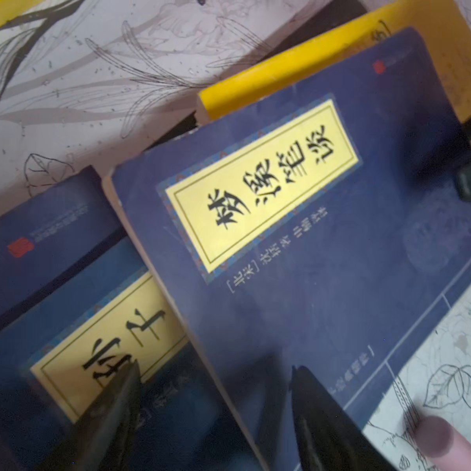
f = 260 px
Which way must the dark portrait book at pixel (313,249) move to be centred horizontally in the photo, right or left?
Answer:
left
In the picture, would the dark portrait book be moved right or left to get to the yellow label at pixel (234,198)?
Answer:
left
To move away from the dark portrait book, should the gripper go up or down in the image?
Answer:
down
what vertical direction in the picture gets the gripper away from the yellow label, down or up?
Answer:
down
